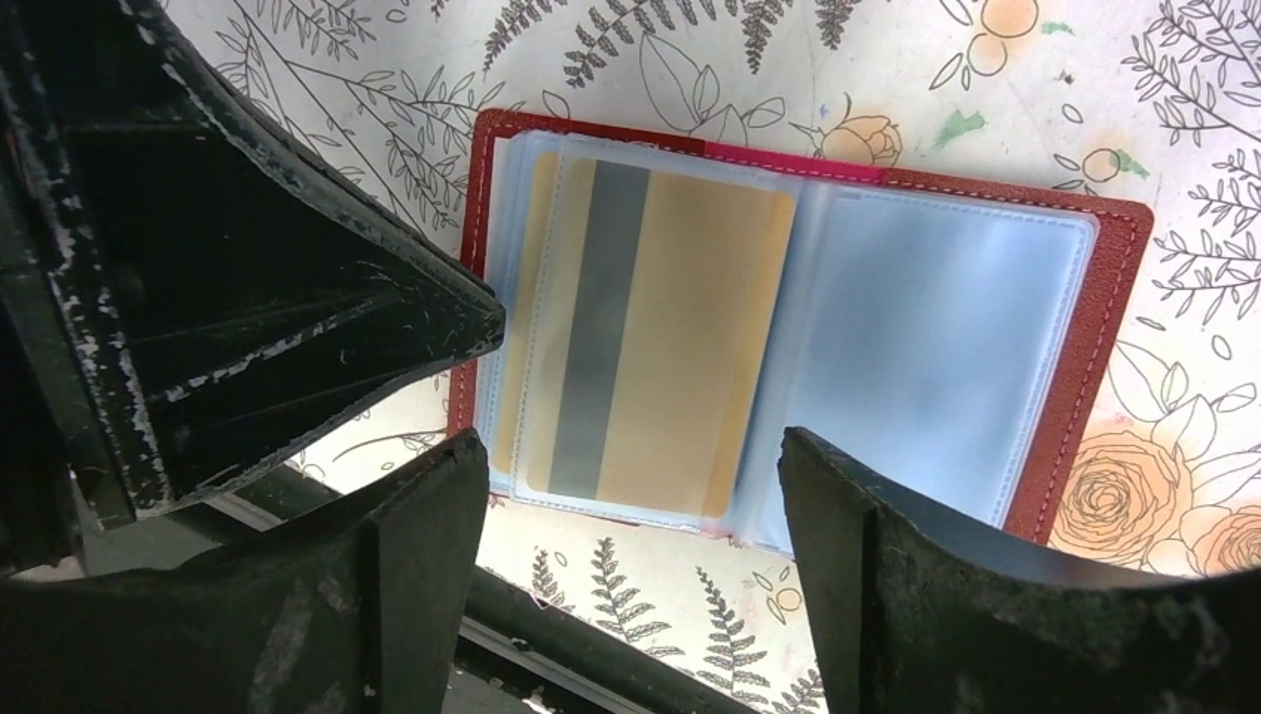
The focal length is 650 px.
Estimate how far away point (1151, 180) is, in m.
0.15
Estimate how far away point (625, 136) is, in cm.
16.3
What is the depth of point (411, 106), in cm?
16.6
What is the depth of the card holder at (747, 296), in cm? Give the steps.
Physical size ≈ 10.1 cm
Edge pixels: (750, 543), (811, 165)
Apparent size = √((811 − 750)² + (543 − 165)²) = 383 px
Depth = focal length × physical size ÷ apparent size = 650 × 10.1 ÷ 383 = 17.1 cm
